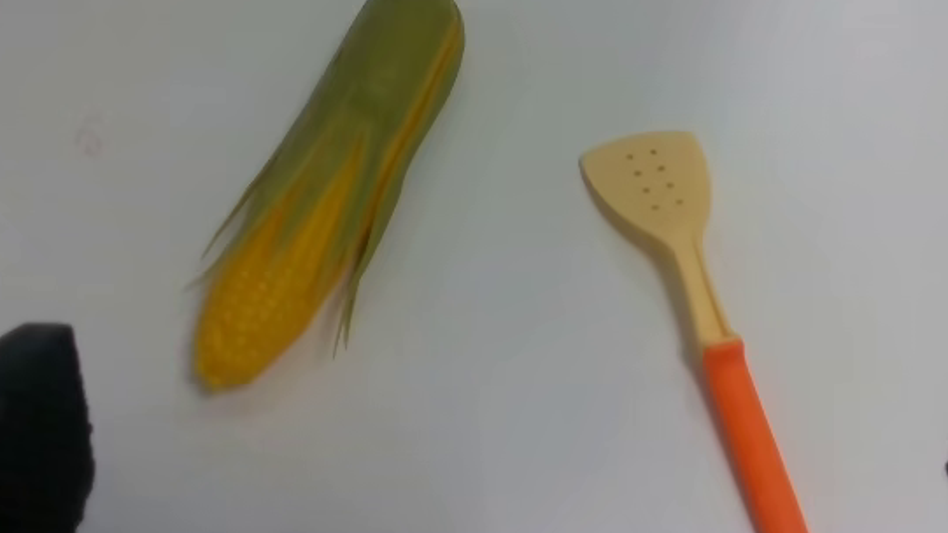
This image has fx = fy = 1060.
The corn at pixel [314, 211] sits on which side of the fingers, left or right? left
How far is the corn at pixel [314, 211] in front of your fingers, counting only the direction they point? 24.9 centimeters
